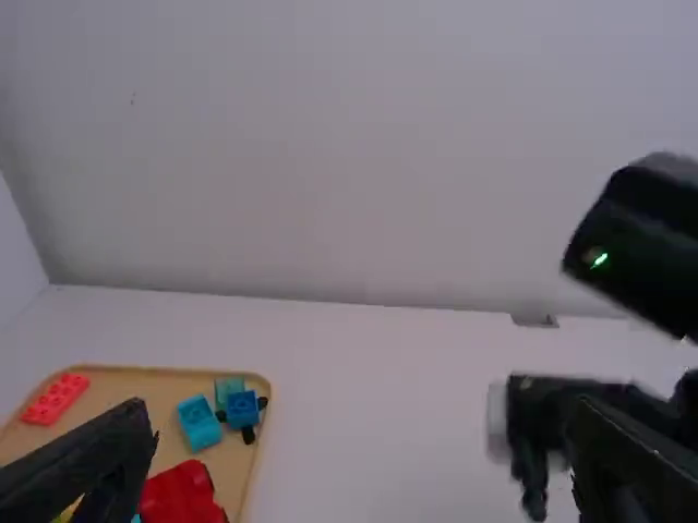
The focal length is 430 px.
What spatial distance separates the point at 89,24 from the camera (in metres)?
0.493

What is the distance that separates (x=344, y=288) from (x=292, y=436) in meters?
0.269

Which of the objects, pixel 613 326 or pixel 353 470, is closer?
pixel 353 470

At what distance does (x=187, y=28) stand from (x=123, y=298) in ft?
1.291

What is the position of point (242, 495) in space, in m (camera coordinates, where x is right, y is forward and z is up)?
(-0.107, 0.391, -0.213)

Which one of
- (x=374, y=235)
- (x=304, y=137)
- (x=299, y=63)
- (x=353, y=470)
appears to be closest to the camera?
(x=353, y=470)

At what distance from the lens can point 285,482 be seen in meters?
0.408

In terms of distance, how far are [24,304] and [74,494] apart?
27.78 inches

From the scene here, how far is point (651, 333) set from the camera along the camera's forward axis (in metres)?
0.613

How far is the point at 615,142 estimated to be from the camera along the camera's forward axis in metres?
0.534

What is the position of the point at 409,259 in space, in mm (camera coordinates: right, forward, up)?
(76, 640, 9)

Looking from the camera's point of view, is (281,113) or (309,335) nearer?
(281,113)

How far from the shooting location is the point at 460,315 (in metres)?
0.638

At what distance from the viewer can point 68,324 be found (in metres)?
0.591

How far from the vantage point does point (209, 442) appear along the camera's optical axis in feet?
1.410

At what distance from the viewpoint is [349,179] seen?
0.579 meters

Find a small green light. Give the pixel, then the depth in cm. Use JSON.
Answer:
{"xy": [598, 259], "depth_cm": 19.7}

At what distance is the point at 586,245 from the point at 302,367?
0.406m
